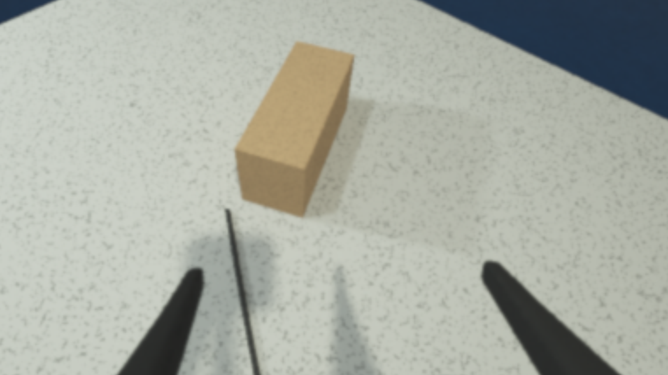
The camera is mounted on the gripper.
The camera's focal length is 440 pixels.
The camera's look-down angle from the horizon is 54°.
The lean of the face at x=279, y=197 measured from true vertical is 0°.
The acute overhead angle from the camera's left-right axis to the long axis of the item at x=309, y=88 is 74°.
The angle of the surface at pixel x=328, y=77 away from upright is 90°.
